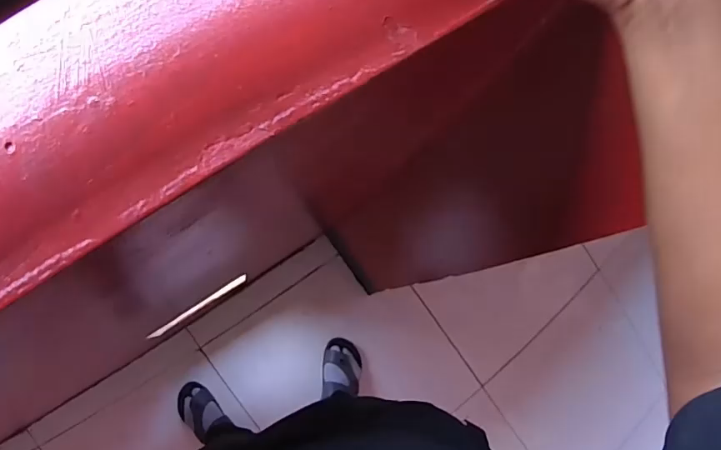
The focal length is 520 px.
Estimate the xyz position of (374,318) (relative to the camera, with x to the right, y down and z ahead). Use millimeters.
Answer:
(44, 275, 1496)

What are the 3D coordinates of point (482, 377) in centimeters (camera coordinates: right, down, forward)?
(38.5, 48.3, 153.3)

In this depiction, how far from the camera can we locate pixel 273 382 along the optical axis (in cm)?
136.1

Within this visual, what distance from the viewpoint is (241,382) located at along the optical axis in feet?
4.410

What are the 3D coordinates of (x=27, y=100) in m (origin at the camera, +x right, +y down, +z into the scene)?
(-0.151, -0.054, 0.193)

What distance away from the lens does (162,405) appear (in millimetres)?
1281

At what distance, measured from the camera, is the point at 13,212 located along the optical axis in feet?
0.604

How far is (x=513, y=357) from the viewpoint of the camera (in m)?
1.490

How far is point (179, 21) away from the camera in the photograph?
8.55 inches

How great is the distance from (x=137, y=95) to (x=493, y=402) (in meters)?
1.538

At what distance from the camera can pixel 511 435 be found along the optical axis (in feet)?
5.043

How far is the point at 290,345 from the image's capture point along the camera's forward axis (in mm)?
1416

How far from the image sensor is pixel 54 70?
0.198 m
